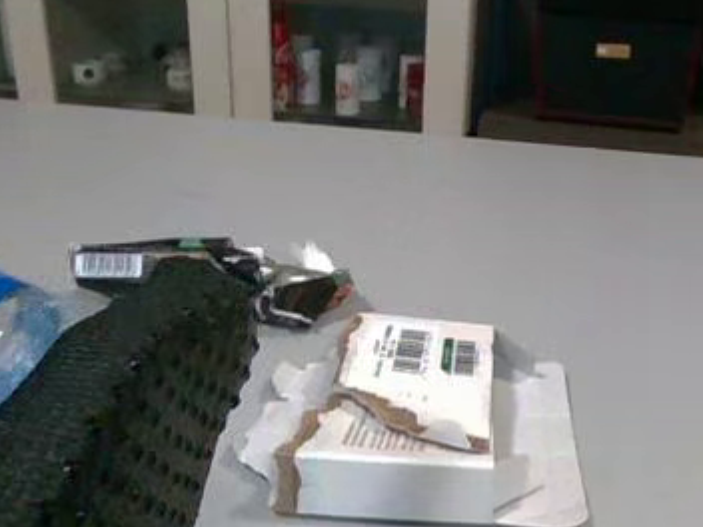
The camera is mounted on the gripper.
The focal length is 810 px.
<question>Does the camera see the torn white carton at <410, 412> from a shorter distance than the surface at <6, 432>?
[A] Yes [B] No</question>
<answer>B</answer>
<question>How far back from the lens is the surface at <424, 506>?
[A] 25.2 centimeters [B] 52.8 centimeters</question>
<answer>A</answer>
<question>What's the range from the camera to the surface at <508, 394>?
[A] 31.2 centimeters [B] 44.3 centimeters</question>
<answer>A</answer>
